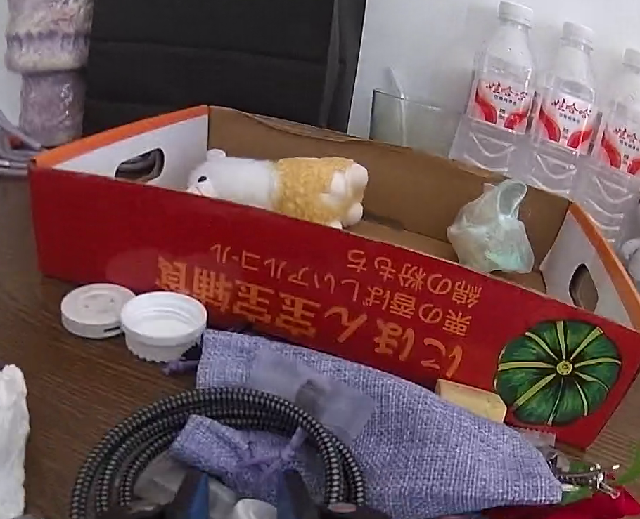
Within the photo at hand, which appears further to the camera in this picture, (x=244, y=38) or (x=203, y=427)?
(x=244, y=38)

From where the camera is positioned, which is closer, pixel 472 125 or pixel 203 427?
pixel 203 427

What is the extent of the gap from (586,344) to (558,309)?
22mm

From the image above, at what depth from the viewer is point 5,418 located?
0.13 metres

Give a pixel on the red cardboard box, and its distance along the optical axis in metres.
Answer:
(314, 291), 0.231 metres

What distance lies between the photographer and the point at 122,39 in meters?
0.46

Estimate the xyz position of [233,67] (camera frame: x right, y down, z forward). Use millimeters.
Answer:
(-71, -173, 439)

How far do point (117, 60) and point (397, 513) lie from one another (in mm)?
477

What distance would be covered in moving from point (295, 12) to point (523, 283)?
11.08 inches

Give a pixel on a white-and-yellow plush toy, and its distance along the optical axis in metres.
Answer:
[279, 182], 0.342 metres

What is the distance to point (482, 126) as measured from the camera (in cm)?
45.1

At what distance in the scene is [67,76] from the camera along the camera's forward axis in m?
0.51

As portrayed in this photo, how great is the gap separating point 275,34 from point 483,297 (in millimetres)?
310

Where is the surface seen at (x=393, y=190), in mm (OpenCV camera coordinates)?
(61, -58, 428)

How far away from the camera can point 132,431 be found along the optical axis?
0.503 ft

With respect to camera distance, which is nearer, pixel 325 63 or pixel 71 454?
pixel 71 454

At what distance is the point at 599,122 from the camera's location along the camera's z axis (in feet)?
1.39

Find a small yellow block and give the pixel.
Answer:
(472,400)

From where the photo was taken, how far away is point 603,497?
138mm

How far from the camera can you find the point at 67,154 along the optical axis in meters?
0.28
